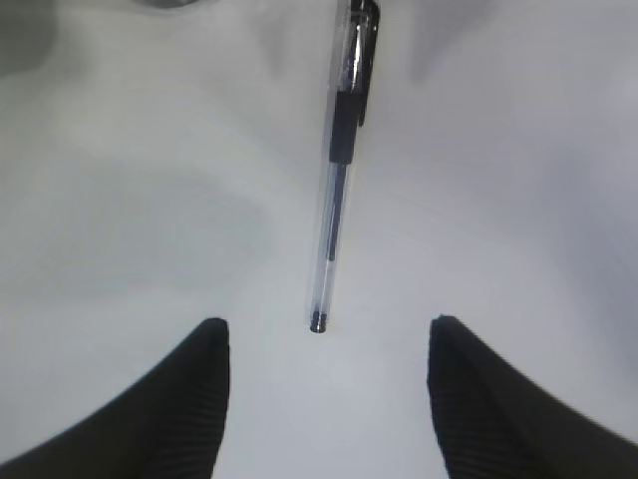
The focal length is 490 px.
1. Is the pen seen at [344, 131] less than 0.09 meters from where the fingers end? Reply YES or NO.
NO.
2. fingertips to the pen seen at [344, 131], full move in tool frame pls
0.007 meters right, 0.035 meters up, 0.104 meters forward.
